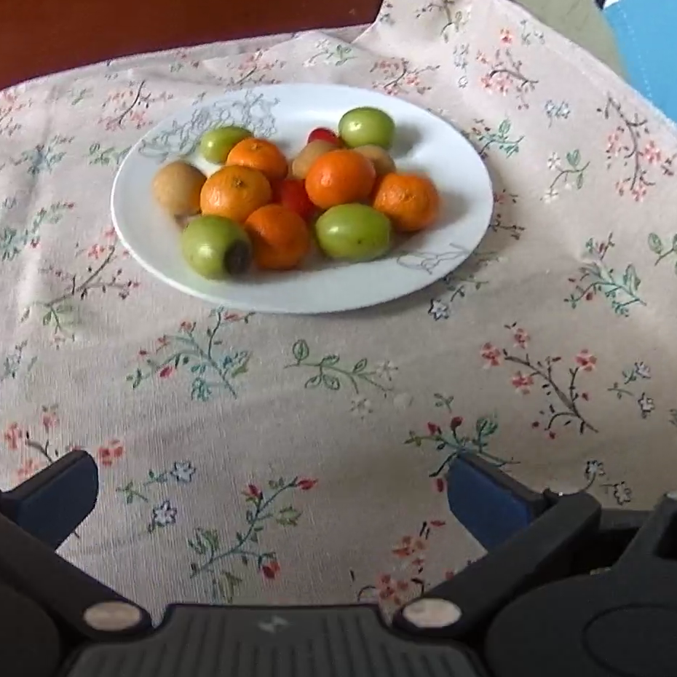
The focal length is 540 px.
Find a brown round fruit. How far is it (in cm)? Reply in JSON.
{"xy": [179, 183], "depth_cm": 26.4}
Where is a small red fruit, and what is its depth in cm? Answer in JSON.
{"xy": [288, 193], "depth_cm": 26.0}
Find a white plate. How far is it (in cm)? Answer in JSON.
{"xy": [280, 113], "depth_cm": 33.8}
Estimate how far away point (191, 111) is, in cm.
33.4
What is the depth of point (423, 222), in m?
0.247
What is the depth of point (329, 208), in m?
0.248
